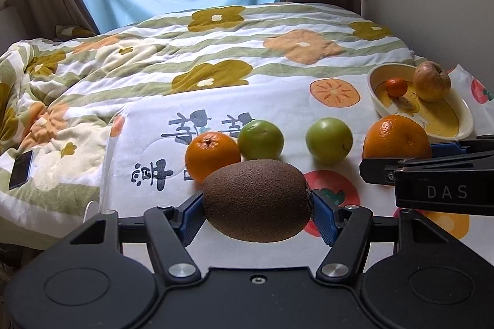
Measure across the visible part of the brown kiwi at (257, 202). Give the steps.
Physical span ≈ 4.4 cm
Endpoints: (257, 160), (258, 242)
Span in the image = sqrt((258 - 257)^2 + (242 - 160)^2) = 82 px
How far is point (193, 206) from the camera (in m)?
0.119
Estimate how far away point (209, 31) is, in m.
1.020
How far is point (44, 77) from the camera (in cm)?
74.6
